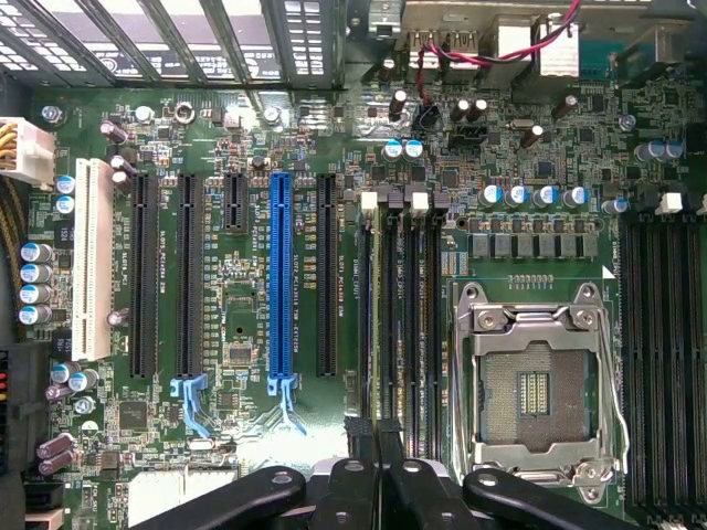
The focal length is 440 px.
Along the viewing direction, how far away is the motherboard at pixel <243, 432>? No need to be exact.
195 mm.
How far does the camera sit from the point at <675, 373>? No need to be exact.
203 mm.
Which is nearer to the camera, would you say: the point at <667, 87> or the point at <29, 124>?
The point at <29, 124>.
I'd like the distance from the camera to the point at <93, 93>. No need to be exact.
199 mm.
Now find how far the motherboard at pixel <243, 432> is from the point at <42, 152>. No need to be exact.
150 mm.
Measure the point at <167, 437> to the point at <93, 93>, straight line. No need to be exact.
161 mm.
Distance of the point at <286, 127> relative to the point at <667, 87>? No need to be exact.
188 mm.
